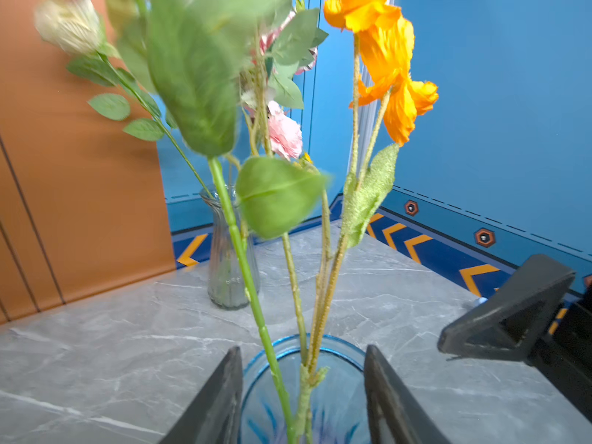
depth reading for point (442,391) ... 375mm.
depth gap point (63,414) vs point (291,26) ... 155mm.
camera range to point (124,136) ... 470mm.
